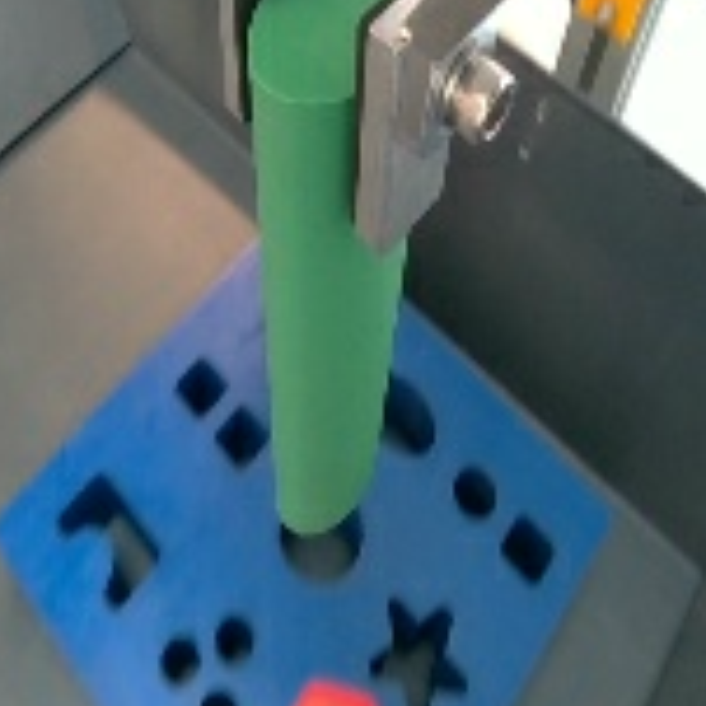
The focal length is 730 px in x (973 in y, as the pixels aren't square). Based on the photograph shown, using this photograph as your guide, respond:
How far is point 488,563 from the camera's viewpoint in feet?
1.244

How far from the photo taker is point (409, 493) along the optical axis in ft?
1.278

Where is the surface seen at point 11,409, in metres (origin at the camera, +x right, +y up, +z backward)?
(-0.211, -0.026, -0.438)

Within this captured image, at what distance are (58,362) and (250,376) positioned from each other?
0.452 ft

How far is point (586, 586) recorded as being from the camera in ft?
1.414

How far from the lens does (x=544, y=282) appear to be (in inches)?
16.96

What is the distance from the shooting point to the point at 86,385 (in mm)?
449

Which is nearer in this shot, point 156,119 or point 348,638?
point 348,638

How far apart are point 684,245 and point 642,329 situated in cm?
4.5

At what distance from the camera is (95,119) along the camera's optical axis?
1.745ft

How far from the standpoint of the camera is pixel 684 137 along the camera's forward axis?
0.482m

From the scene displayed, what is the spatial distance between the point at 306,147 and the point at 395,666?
0.310 metres

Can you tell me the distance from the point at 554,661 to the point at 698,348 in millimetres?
147

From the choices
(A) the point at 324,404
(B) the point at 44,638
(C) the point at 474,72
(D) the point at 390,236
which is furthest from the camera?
(B) the point at 44,638

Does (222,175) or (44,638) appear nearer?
(44,638)

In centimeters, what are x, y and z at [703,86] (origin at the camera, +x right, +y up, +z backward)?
(21.5, 12.4, -45.6)

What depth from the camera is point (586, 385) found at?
0.440 meters

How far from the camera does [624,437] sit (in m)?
0.438

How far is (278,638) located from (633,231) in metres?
0.237

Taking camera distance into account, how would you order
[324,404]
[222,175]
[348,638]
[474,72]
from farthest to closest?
[222,175] > [348,638] > [324,404] > [474,72]

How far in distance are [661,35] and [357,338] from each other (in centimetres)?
35.3

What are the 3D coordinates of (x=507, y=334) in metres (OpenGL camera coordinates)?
(0.095, 0.009, -0.462)

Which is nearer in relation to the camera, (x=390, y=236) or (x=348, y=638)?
(x=390, y=236)
